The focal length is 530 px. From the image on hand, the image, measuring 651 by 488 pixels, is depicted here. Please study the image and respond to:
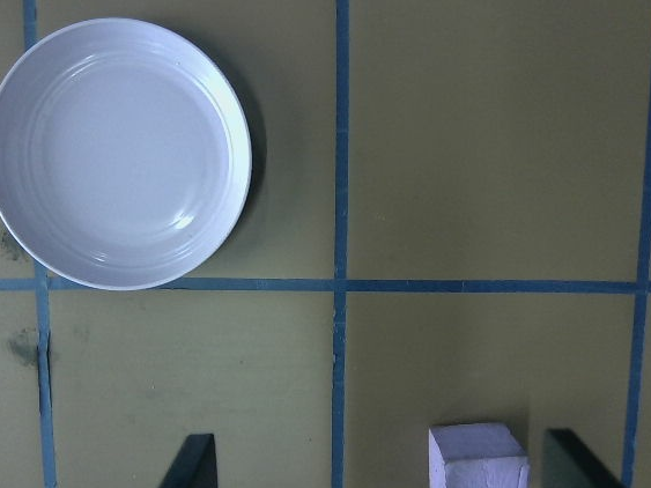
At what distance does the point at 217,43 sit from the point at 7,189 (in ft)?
0.63

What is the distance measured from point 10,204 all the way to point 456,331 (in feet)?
1.16

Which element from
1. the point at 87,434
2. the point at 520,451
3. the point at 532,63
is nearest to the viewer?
the point at 520,451

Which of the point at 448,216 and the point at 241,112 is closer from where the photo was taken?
the point at 241,112

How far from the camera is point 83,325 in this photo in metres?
0.43

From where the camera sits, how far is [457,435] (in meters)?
0.41

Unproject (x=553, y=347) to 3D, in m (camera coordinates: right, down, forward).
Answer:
(0.182, 0.083, 0.422)

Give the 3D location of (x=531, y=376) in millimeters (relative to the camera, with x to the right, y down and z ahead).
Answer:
(165, 106, 425)

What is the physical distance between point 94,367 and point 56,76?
0.746 feet

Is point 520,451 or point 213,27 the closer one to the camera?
point 520,451

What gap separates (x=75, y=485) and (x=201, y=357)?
0.507 feet

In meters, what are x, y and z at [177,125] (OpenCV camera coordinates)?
(-0.113, -0.091, 0.413)

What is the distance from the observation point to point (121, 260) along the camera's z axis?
1.375 ft

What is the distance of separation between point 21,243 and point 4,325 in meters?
0.08

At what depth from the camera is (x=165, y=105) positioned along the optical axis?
41.1 cm

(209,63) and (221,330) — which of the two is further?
(221,330)

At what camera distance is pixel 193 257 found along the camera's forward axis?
40.6 centimetres

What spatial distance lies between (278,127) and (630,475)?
15.80 inches

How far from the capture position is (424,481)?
43.7cm

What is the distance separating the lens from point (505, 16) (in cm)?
39.9

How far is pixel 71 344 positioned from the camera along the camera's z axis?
1.426 ft

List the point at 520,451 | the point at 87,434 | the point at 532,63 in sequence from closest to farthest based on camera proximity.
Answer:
the point at 520,451, the point at 532,63, the point at 87,434

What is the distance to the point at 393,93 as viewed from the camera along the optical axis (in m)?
0.41
